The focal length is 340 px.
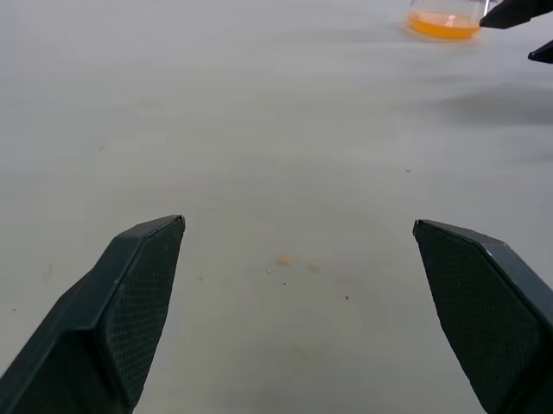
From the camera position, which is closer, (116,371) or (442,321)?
(116,371)

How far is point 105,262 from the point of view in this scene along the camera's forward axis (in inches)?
2.68

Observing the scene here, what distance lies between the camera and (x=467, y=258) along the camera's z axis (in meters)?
0.075

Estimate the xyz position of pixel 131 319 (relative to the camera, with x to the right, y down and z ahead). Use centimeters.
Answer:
(-2.8, 2.2, 6.6)

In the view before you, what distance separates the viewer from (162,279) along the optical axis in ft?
0.271

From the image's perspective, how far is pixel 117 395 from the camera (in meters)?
0.063

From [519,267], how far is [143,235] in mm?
79

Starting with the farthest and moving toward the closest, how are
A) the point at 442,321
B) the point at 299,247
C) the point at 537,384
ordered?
the point at 299,247 → the point at 442,321 → the point at 537,384

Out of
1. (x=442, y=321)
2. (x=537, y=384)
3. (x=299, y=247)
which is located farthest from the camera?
(x=299, y=247)

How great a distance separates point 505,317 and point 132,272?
0.233 ft

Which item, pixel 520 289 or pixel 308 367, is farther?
pixel 308 367

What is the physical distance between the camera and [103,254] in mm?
71

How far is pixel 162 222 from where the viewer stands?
89 mm

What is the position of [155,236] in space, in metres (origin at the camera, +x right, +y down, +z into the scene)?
(-0.027, 0.007, 0.077)

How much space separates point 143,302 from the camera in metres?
0.071

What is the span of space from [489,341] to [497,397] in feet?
0.036

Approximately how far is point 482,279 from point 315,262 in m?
0.076

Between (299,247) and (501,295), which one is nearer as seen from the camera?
(501,295)

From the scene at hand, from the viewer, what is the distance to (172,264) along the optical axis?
0.090m

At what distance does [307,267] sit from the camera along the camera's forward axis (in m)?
0.138

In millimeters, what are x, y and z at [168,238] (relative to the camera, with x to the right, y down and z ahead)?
(-27, 8, 86)

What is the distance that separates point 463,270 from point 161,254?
7.0 centimetres
